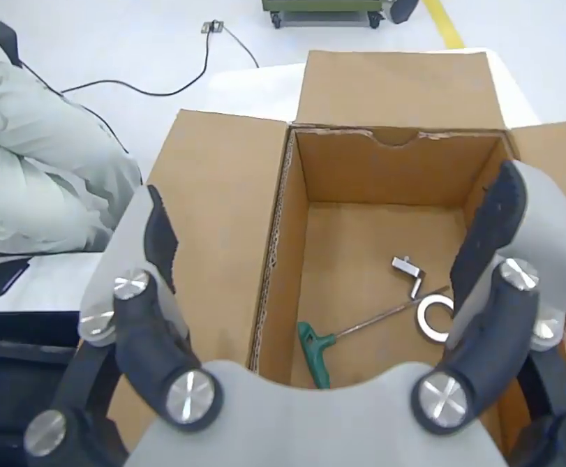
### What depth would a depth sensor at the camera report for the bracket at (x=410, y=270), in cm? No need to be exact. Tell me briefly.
Somewhere near 40 centimeters.

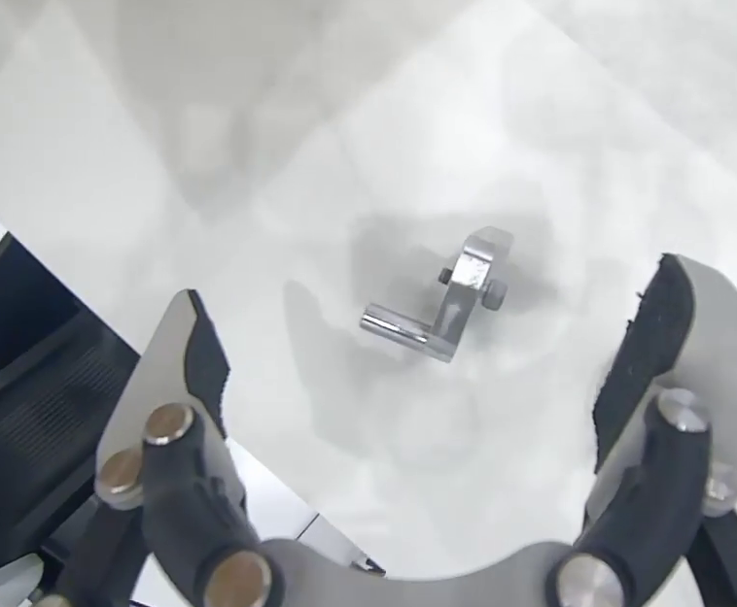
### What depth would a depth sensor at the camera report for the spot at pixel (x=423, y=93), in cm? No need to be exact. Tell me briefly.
Somewhere near 15 centimeters.

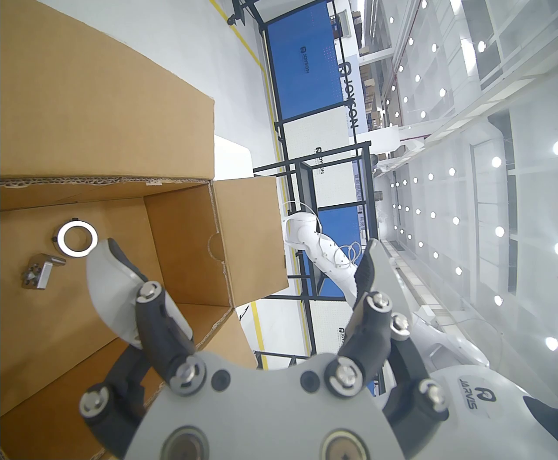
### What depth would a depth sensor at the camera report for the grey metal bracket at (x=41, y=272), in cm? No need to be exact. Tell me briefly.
Somewhere near 22 centimeters.

